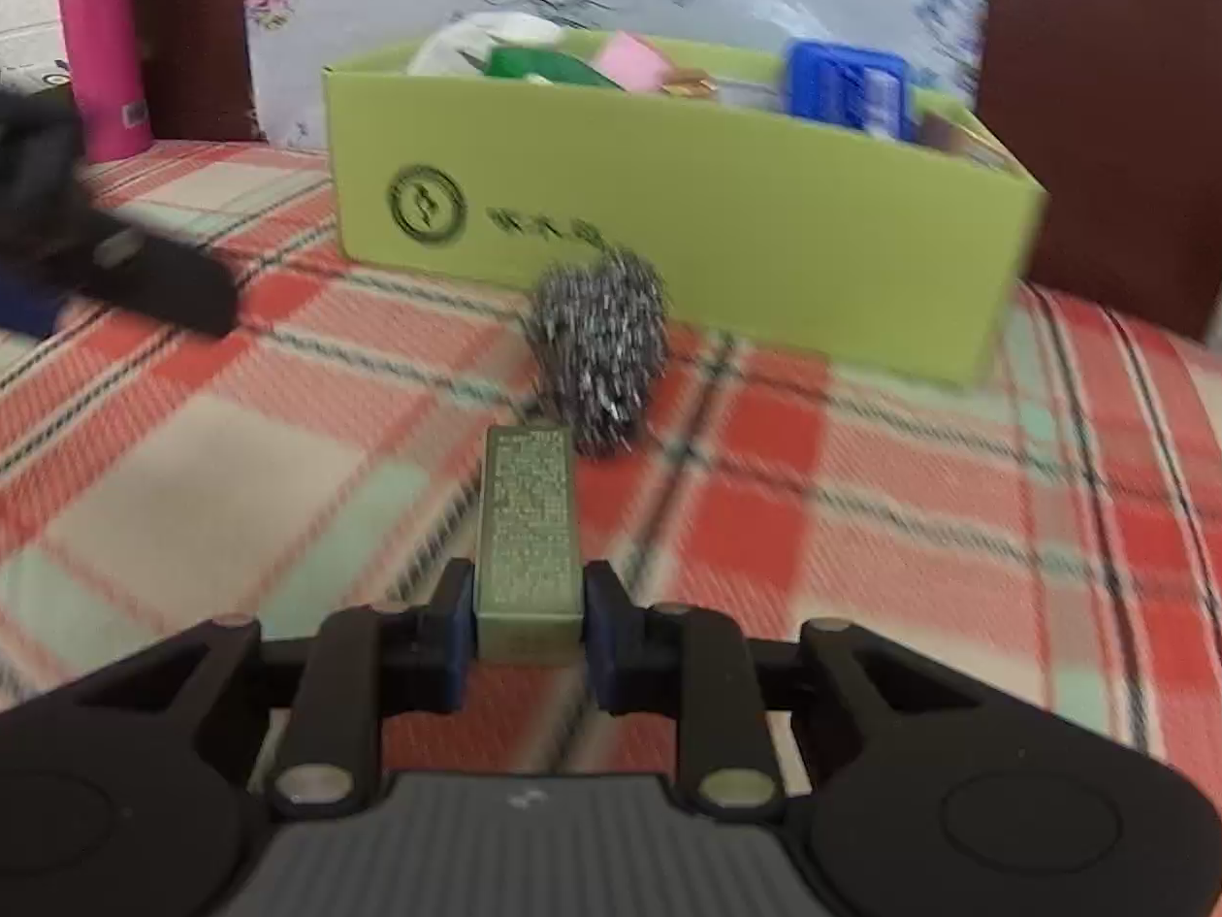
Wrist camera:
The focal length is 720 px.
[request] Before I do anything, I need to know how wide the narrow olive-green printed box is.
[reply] About 1.8 centimeters
